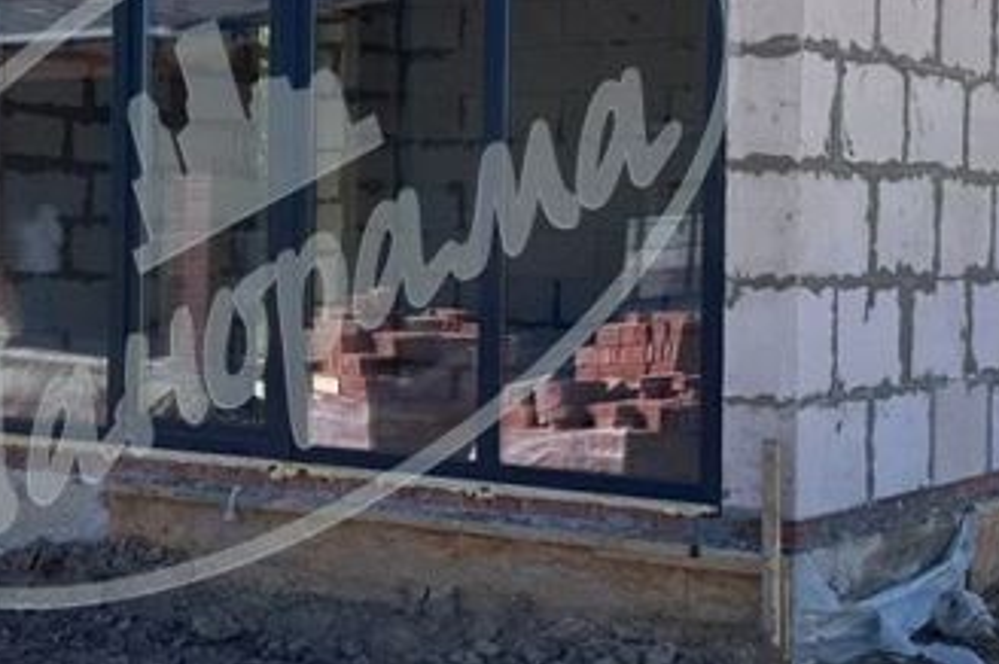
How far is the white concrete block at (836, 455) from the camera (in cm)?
636.7
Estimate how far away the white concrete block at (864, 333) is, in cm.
664.1
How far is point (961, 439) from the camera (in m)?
7.324
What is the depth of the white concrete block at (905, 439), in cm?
685.9
